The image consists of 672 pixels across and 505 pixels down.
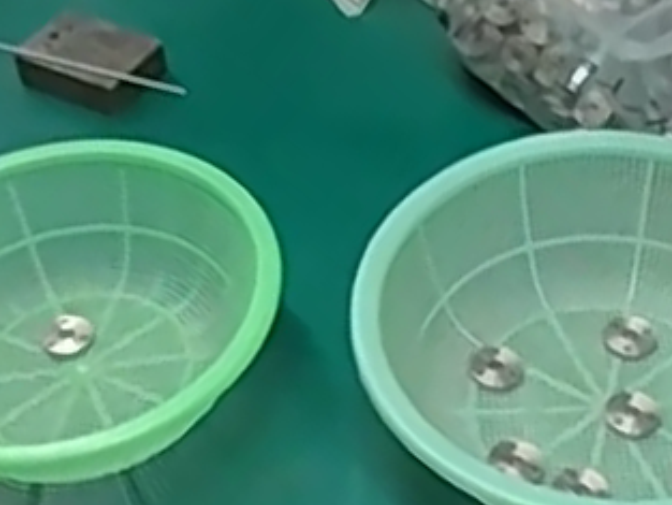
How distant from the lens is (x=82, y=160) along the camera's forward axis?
0.580 meters

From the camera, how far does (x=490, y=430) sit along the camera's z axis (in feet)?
1.742

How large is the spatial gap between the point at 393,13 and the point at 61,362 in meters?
0.284

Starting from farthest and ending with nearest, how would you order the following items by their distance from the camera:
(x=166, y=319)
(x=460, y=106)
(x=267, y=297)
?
(x=460, y=106) > (x=166, y=319) > (x=267, y=297)

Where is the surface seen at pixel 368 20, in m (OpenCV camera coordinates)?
(0.018, -0.127, 0.741)

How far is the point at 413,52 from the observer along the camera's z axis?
0.720 m

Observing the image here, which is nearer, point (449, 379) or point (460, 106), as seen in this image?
point (449, 379)

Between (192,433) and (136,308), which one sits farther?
(136,308)

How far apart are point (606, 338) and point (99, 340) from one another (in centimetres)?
21.1

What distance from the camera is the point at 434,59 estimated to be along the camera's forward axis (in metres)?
0.710

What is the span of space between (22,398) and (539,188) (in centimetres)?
22.7

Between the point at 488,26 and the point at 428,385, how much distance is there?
0.194 meters

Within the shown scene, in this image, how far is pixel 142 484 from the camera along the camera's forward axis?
0.532 metres

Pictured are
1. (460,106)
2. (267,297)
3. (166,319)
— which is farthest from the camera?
(460,106)

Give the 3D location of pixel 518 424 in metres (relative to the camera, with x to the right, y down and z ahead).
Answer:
(0.072, 0.068, 0.530)

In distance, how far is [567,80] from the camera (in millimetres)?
636

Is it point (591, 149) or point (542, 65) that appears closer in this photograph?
point (591, 149)

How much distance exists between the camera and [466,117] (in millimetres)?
690

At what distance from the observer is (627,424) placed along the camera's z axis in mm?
520

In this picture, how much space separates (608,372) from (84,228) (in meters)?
0.235

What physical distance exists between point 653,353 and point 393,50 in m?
0.255

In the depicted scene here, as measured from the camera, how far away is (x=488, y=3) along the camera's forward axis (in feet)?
2.087

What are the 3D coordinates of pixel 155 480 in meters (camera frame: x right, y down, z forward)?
(-0.070, 0.088, 0.534)
